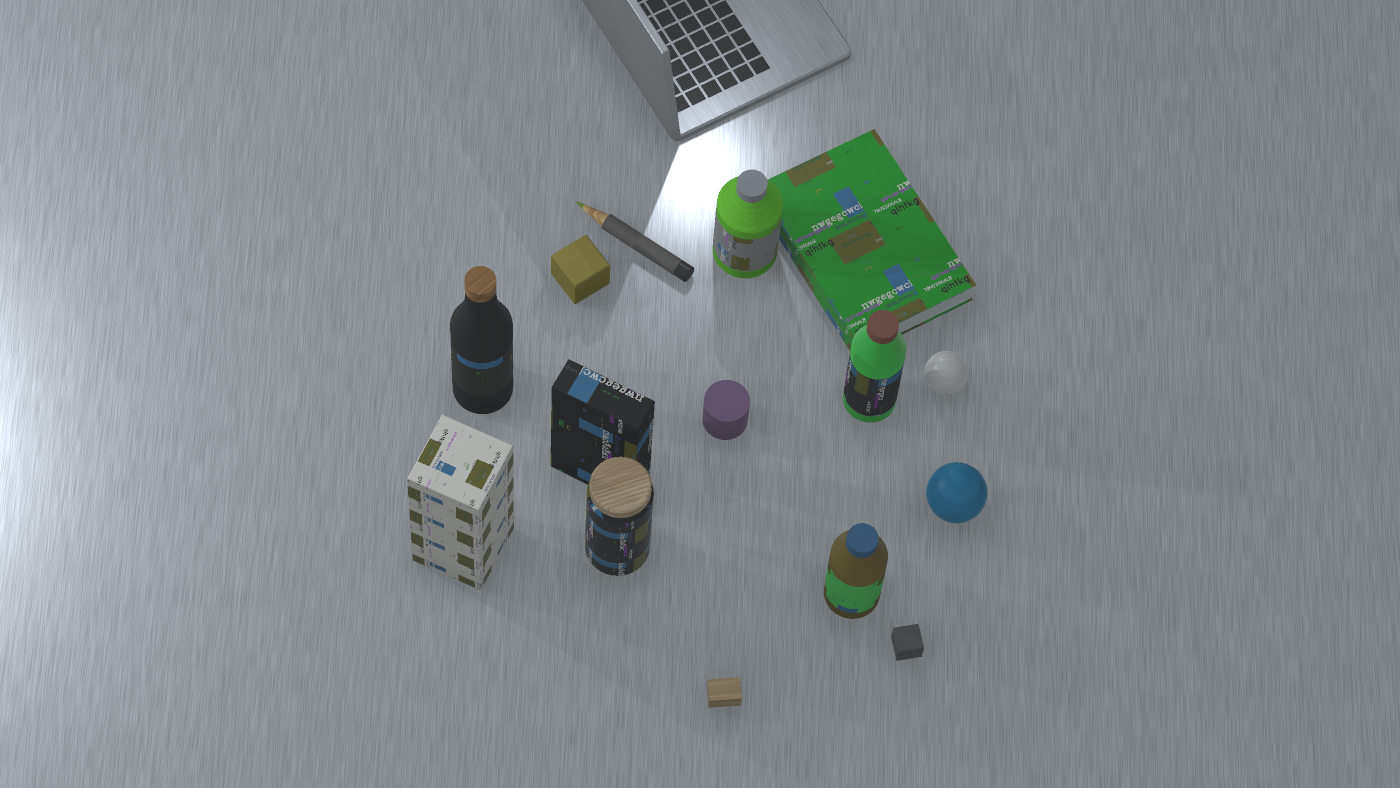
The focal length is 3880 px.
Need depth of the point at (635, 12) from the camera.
Around 3.79 meters

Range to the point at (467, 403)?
Around 3.81 meters

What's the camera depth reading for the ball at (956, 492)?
Around 3.74 meters

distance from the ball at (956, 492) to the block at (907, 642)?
Around 0.15 meters

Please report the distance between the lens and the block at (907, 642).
Around 3.71 meters

